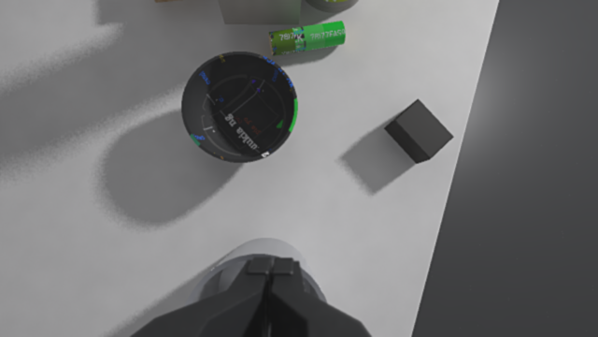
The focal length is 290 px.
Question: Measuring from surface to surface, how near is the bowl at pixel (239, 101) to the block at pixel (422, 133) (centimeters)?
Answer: 8.6 centimetres

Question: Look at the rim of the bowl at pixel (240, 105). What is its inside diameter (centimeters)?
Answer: 8.6 centimetres

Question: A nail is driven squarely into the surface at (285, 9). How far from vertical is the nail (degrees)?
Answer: 90°

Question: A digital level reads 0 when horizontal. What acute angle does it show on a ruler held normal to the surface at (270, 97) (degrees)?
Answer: 43°

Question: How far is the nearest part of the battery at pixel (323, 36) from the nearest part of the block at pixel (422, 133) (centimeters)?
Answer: 8.6 centimetres

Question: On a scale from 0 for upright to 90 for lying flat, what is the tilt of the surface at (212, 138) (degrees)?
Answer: 37°

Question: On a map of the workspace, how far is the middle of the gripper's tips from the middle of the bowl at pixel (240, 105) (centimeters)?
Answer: 11.6 centimetres

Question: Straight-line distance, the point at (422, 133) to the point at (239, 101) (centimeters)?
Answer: 16.5 centimetres

